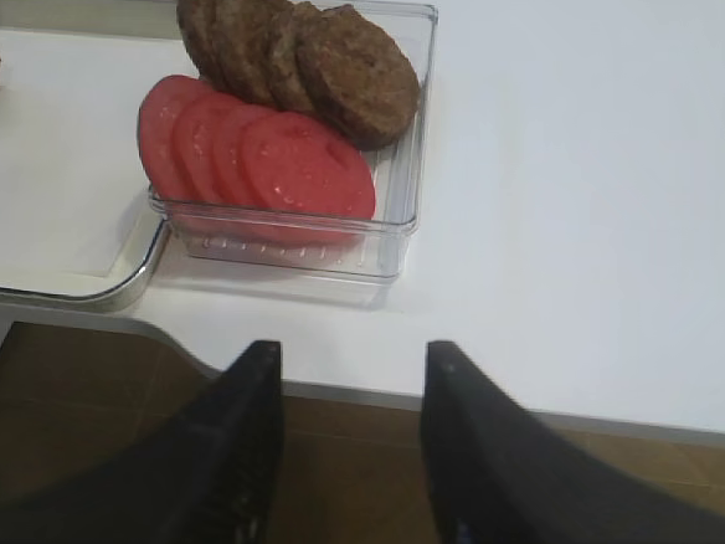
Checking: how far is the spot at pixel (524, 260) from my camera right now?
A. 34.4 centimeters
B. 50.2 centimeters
A
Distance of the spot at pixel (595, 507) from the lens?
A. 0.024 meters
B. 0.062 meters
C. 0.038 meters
B
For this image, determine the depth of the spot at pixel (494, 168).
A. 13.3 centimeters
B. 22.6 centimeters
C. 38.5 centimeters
C
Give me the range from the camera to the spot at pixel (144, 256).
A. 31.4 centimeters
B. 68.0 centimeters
A
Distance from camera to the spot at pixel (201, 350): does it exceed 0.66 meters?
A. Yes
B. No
B
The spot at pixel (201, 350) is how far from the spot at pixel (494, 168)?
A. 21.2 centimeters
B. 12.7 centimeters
A
